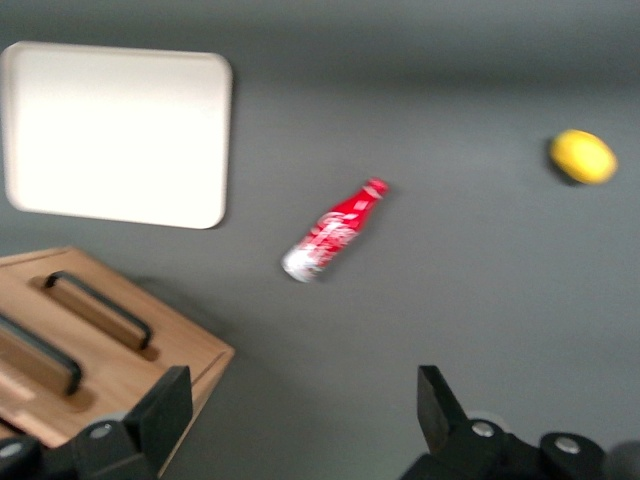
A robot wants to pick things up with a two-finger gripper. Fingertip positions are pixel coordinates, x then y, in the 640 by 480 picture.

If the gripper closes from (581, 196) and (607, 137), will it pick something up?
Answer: Yes

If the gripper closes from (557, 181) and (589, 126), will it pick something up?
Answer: Yes

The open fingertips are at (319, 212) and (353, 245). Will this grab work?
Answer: Yes

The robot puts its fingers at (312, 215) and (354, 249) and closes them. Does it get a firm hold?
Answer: Yes

